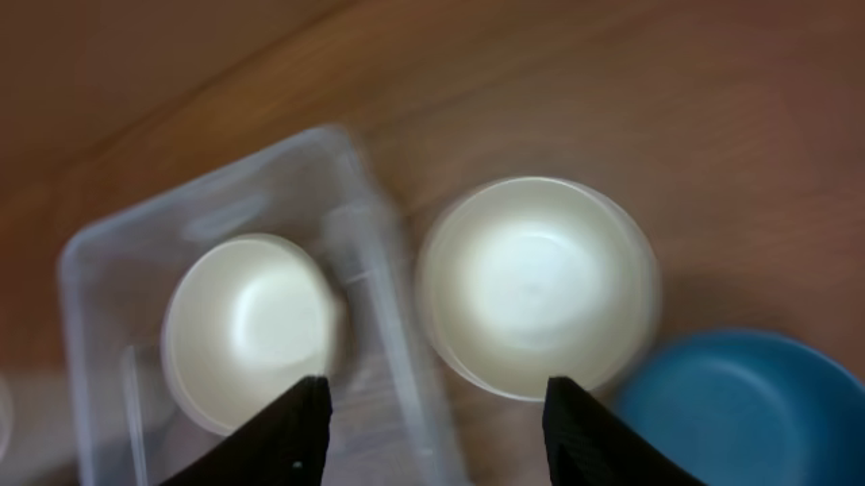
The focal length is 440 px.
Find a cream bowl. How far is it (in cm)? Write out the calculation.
Pixel: (253, 315)
Edge pixels: (164, 374), (324, 278)
Span in pixels = sqrt((324 - 164)**2 + (374 - 278)**2) = 187 px
Real span ~ 16.5 cm
Distance = focal length * real span / span in pixels = 440 * 16.5 / 187 = 38.8 cm
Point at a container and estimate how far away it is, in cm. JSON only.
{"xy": [295, 193], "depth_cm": 40.3}
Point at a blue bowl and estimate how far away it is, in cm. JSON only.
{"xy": [739, 402], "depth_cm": 33.3}
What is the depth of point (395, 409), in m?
0.405
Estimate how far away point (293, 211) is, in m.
0.433
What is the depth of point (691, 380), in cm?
34.4
